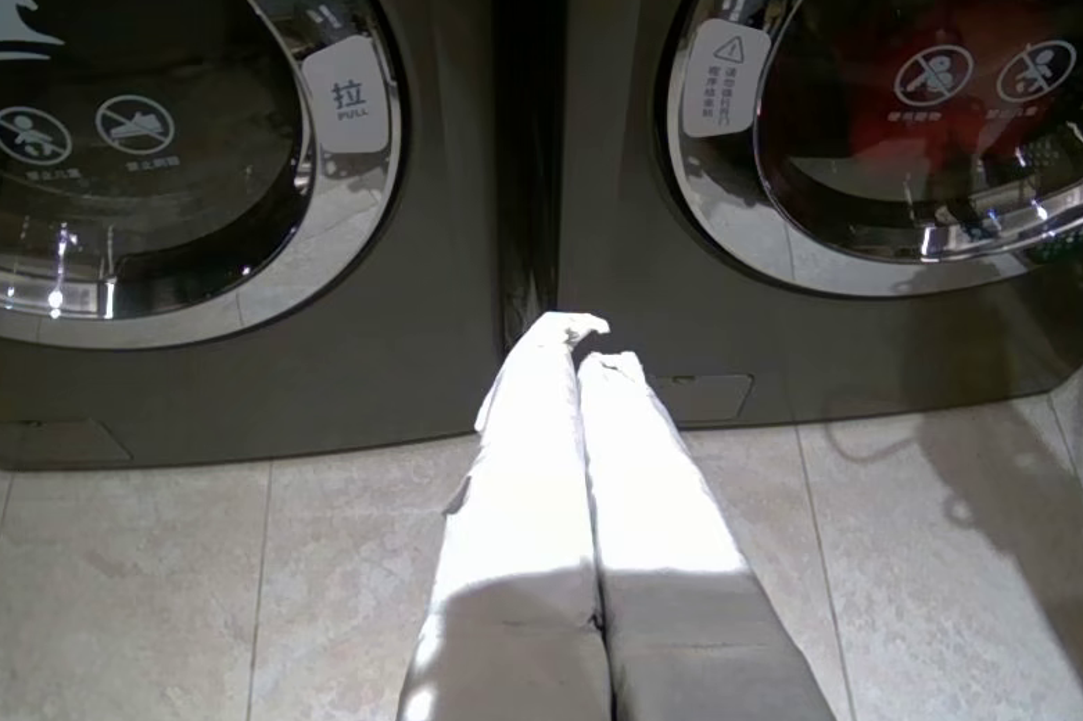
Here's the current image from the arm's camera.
Width-wise, the printed label at (728, 53) comes in at 58 millimetres.
The printed label at (728, 53) appears at a camera distance of 635 millimetres.
